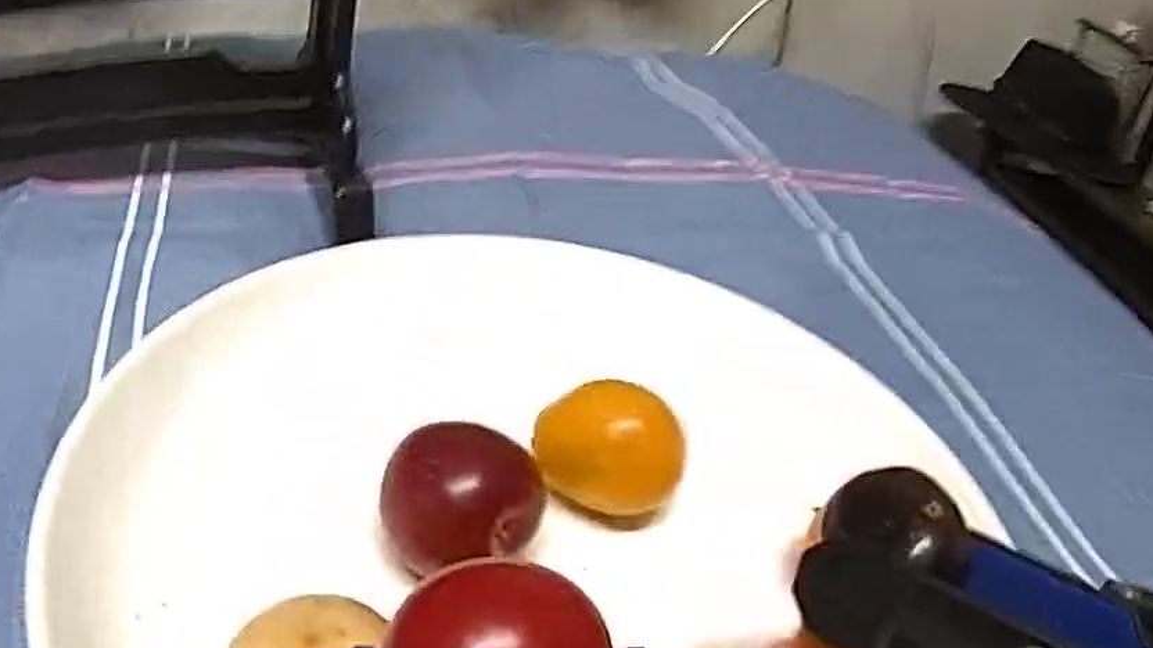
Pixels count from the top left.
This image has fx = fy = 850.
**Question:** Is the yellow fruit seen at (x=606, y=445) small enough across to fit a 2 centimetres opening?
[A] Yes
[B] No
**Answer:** [B] No

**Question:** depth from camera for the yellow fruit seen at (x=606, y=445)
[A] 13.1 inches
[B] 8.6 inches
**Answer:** [B] 8.6 inches

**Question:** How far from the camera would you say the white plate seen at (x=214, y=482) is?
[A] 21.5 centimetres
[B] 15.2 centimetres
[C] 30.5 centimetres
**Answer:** [A] 21.5 centimetres

